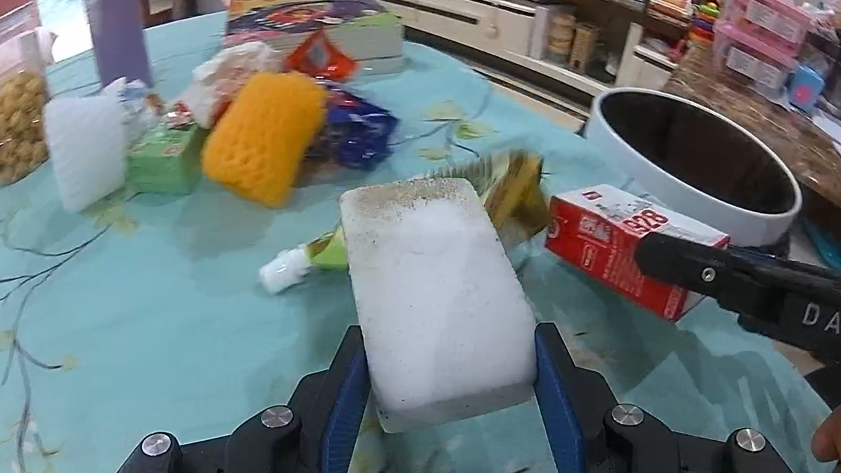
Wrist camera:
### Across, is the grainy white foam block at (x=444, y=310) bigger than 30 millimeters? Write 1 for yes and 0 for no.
1

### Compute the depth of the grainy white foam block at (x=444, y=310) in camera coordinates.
0.123 meters

